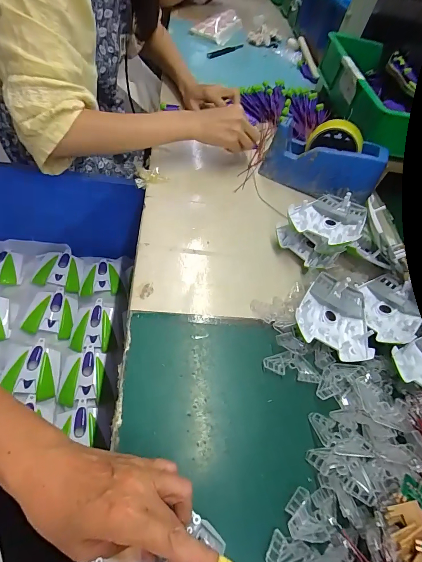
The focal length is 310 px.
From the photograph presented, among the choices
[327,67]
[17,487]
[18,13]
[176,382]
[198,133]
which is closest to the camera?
[17,487]

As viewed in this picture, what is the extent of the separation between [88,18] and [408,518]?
26.67 inches

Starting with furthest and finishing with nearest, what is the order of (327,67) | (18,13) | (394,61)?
(327,67) → (394,61) → (18,13)

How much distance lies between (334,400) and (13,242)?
699 millimetres

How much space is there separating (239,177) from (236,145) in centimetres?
5.3

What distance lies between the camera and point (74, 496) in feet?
0.716

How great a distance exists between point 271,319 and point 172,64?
2.364 feet

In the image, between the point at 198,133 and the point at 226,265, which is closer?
the point at 226,265

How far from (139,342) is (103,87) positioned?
0.518 m

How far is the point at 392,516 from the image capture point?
254 mm

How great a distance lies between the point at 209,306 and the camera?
1.321ft

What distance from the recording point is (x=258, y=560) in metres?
0.265

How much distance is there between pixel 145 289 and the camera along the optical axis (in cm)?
39.8

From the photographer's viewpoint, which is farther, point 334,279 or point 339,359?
point 334,279

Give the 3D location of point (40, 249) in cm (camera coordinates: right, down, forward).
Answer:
(-37.9, -6.9, 68.6)

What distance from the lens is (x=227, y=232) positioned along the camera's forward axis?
19.32 inches

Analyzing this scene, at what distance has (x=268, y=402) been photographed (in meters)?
0.345

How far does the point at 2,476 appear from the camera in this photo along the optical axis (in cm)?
22.4

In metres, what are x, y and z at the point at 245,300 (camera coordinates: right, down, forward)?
(0.046, 0.026, 0.416)

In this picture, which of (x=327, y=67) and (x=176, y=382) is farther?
(x=327, y=67)

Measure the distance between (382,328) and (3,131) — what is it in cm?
76.6

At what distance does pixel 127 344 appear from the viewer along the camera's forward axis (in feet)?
1.172

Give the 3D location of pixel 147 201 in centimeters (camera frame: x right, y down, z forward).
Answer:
(-10.2, -12.8, 49.5)
